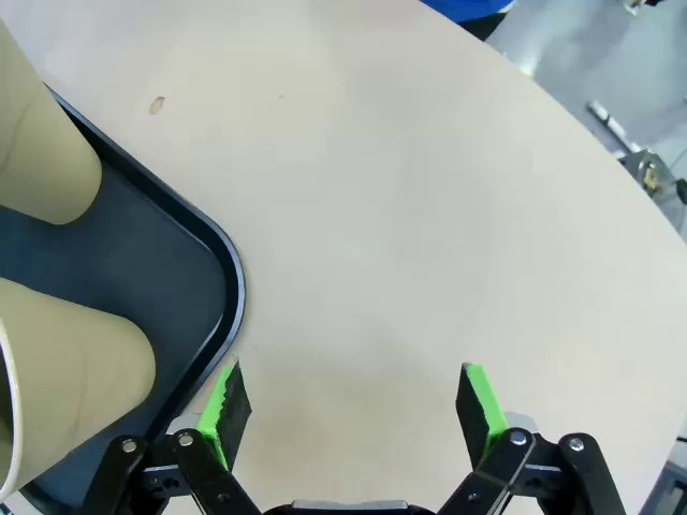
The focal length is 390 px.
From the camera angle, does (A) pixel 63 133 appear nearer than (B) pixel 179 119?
Yes

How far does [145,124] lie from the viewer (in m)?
0.257

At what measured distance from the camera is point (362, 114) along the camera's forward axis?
11.00 inches

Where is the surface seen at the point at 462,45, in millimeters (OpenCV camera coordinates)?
(107, -201, 307)

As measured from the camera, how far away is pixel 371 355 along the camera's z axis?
0.829ft

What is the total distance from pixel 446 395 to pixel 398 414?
36 mm

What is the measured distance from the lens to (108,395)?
151 millimetres

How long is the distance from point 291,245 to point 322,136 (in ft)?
0.273

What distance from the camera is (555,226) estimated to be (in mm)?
288

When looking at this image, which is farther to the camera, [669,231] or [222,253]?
[669,231]

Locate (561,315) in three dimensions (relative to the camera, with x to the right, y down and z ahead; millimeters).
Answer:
(172, 40, 277)

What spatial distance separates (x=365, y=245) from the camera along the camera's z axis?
0.865 ft

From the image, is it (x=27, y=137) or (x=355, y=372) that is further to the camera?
(x=355, y=372)

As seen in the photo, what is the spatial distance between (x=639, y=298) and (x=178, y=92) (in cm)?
43.7

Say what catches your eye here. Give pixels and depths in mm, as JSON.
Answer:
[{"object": "cup", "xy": [43, 149], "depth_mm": 160}]

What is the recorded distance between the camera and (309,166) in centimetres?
26.7

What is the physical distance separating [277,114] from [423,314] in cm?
17.8

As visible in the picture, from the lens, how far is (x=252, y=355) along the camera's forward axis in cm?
24.2
